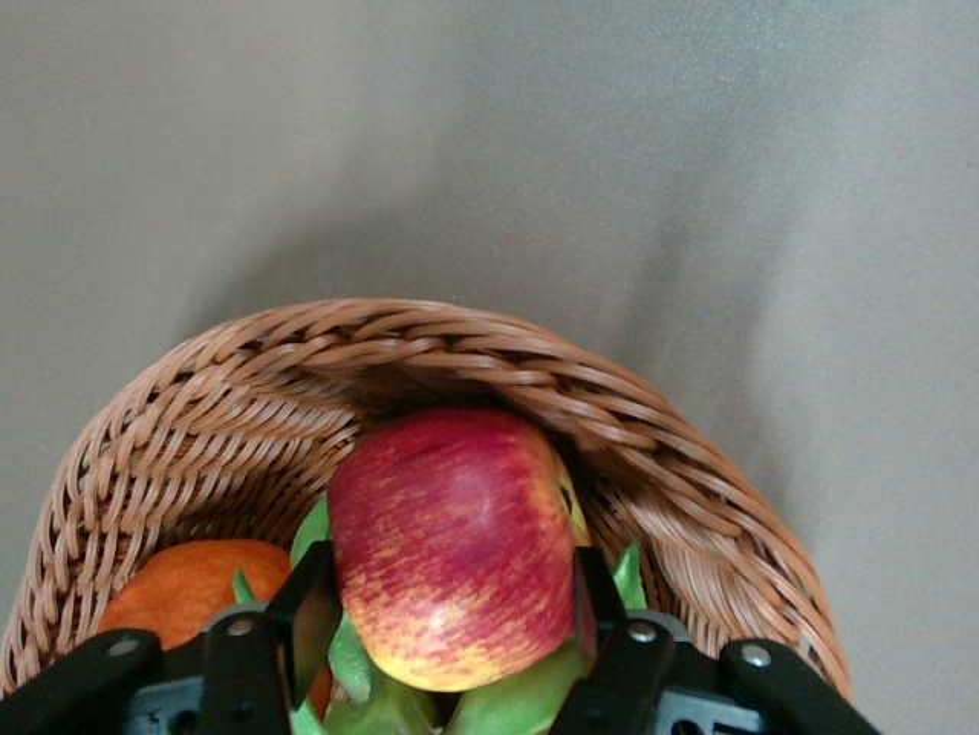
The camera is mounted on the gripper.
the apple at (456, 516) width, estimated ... 2.5 inches
